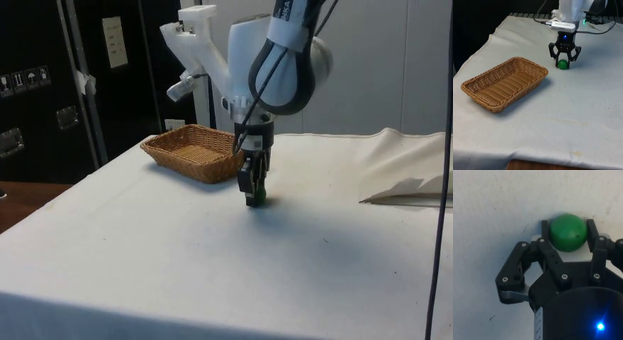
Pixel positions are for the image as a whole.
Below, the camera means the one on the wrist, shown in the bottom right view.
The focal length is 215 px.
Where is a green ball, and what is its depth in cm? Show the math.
Location: (567, 232)
Opposite edges: (568, 213), (568, 252)
Span in the image = 252 - 213 = 39 px
True span ≈ 4.2 cm
Depth = focal length * true span / span in the image = 215 * 4.2 / 39 = 23.2 cm
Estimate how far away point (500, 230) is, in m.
0.257
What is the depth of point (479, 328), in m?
0.365
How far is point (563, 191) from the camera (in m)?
0.233
